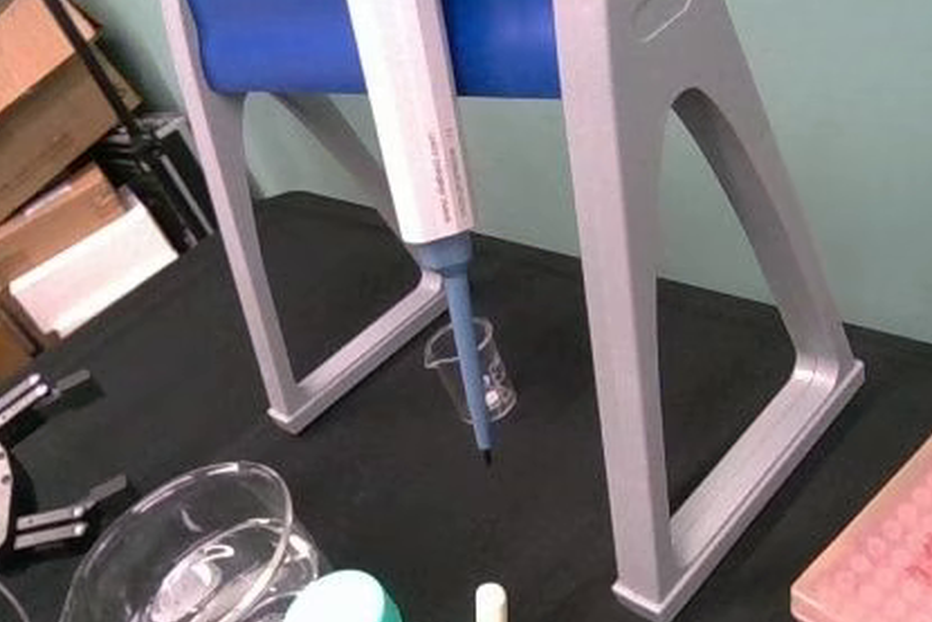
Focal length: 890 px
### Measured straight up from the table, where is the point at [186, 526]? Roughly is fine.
It's 0.10 meters up.

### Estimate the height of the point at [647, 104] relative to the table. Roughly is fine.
Its height is 0.20 meters.

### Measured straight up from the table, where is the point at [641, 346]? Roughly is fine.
It's 0.13 meters up.

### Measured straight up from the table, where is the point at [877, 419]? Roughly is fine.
Its height is 0.00 meters.

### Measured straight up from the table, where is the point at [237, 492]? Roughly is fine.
It's 0.11 meters up.

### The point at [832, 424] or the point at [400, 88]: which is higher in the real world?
It's the point at [400, 88].

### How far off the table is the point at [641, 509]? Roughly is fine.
It's 0.06 meters up.

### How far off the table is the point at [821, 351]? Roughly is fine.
It's 0.03 meters up.

